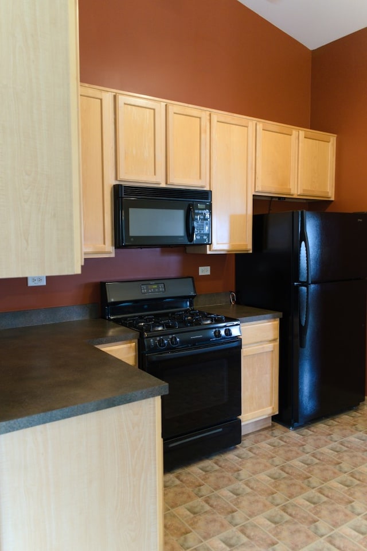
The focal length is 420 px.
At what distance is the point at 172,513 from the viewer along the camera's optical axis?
2.21 meters

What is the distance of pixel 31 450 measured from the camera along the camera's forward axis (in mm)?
1279

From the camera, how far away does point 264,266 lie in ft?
10.9

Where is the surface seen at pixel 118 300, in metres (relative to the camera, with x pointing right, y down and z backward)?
(-0.45, 0.17, -2.90)

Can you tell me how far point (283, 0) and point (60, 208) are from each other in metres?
3.12

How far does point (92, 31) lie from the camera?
2803 millimetres

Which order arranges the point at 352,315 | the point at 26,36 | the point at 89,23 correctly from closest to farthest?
the point at 26,36 → the point at 89,23 → the point at 352,315

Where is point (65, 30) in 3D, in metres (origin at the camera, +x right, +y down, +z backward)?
(-0.33, -0.69, -1.19)

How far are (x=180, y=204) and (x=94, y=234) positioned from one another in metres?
0.64

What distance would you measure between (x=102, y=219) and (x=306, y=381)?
188cm

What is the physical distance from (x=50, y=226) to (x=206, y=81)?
264cm

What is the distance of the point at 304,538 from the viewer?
2.02 m

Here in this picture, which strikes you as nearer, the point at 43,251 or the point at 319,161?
the point at 43,251

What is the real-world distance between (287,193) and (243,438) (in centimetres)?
193

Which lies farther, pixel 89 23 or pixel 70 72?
pixel 89 23

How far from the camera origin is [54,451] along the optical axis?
1.32m

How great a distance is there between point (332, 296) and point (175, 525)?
6.32 ft

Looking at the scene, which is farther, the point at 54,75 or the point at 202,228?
the point at 202,228

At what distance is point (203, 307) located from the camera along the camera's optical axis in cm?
341

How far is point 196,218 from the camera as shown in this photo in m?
2.96

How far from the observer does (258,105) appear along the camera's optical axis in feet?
12.0

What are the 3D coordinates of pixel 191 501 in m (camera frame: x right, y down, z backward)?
(0.04, 1.23, -2.32)

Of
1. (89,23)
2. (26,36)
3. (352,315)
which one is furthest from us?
(352,315)
